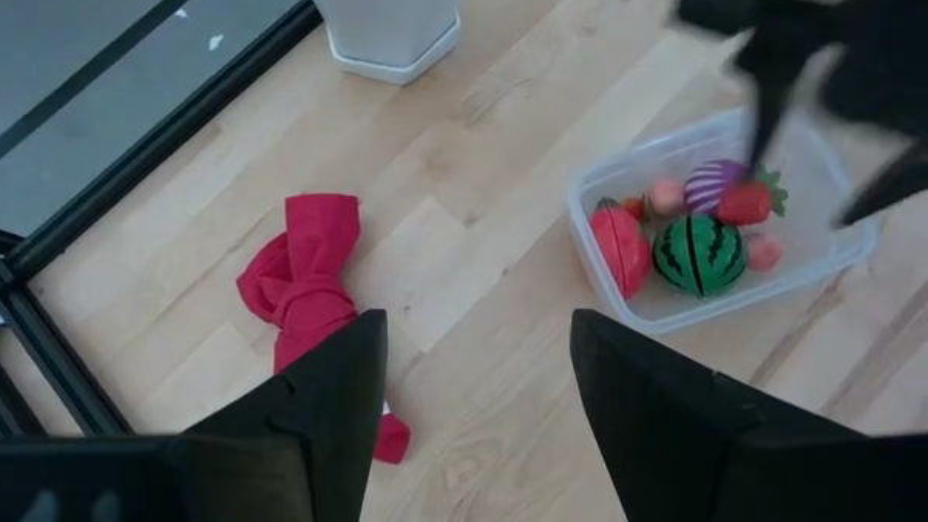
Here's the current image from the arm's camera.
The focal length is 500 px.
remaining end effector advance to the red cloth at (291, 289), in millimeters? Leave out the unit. 236
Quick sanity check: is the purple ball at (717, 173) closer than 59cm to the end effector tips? yes
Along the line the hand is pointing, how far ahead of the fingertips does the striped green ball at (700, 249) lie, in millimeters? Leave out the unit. 224
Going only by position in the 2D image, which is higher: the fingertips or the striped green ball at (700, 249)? the striped green ball at (700, 249)
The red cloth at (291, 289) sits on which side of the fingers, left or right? left
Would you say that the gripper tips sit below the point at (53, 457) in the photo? no
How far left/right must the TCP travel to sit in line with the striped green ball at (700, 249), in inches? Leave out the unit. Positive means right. 7
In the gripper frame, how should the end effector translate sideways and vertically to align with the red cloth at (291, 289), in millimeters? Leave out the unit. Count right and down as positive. (-118, 97)
